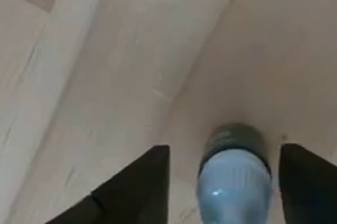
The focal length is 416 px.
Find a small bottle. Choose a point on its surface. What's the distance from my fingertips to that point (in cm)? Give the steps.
Where the fingertips would meet: pixel (228, 166), depth ≈ 11.0 cm
Small bottle: pixel (233, 195), depth ≈ 9.4 cm
Forward = object depth − fingertip depth = 9.4 − 11.0 = -1.6 cm
Right of the fingertips ≈ 0.0 cm
Down from the fingertips ≈ 0.4 cm
Distance = √(forward² + right² + down²) = √((-1.6)² + 0.0² + 0.4²) = 1.6 cm
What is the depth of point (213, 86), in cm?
12.0
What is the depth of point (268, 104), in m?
0.120
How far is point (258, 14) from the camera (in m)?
0.116
